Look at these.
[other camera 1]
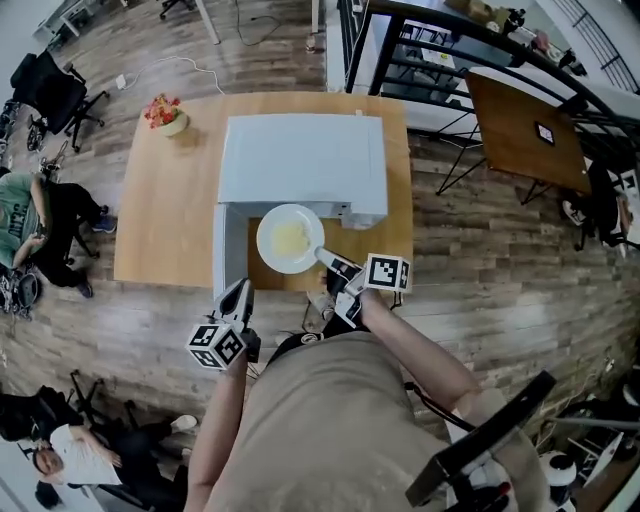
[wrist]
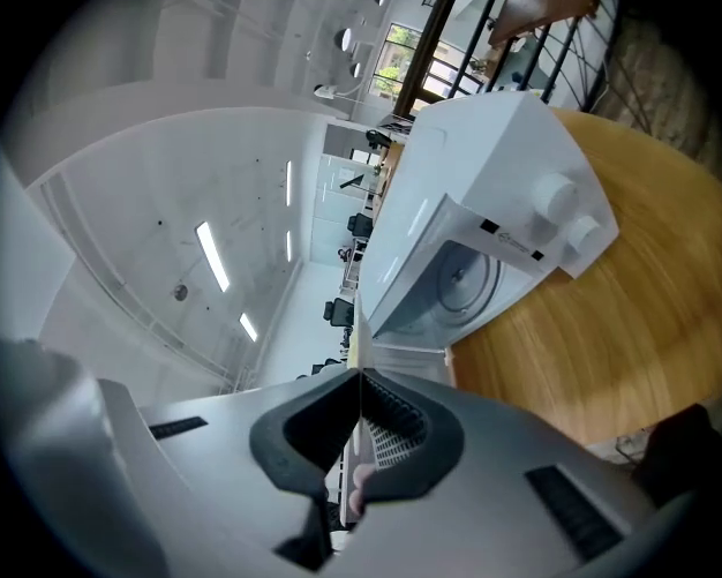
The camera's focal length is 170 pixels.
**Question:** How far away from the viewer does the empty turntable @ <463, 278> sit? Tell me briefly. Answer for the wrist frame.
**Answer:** Around 36.9 cm.

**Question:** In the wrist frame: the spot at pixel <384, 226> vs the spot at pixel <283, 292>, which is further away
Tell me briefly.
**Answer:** The spot at pixel <283, 292>.

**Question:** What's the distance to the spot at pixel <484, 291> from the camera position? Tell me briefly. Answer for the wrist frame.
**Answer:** It's about 29.3 cm away.

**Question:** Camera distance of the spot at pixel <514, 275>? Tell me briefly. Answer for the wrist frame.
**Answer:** It's roughly 23.2 cm from the lens.

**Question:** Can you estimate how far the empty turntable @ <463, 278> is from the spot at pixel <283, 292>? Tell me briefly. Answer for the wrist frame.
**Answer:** Close to 566.7 cm.

